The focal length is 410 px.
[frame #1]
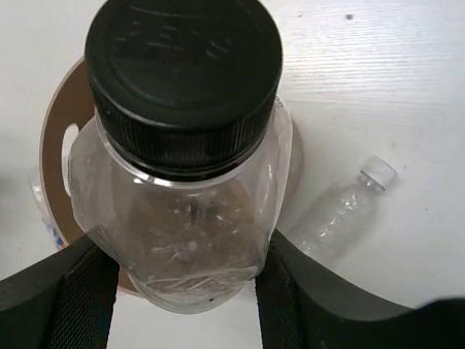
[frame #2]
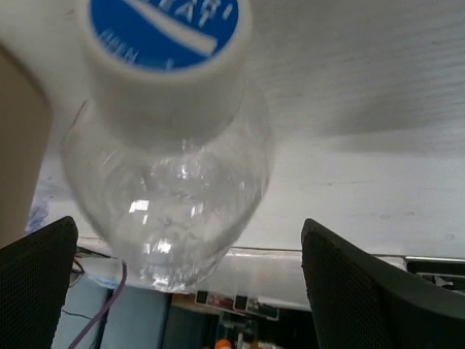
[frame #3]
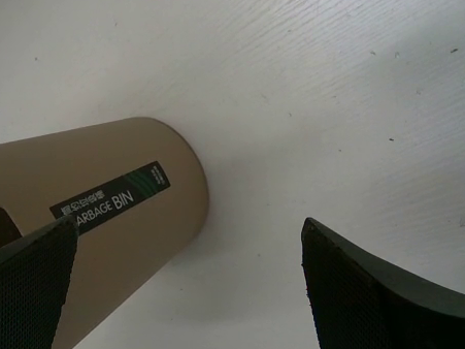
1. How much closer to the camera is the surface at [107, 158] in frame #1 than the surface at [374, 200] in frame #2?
5.4 inches
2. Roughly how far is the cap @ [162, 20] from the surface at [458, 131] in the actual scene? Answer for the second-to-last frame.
5.0 inches
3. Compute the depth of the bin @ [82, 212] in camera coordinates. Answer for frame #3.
11.2 inches
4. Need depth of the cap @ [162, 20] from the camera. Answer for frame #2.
2.5 inches
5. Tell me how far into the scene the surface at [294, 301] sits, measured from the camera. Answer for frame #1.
3.2 inches
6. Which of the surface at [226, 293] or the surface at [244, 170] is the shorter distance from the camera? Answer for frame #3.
the surface at [244, 170]
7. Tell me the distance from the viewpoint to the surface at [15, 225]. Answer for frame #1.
24.9 inches
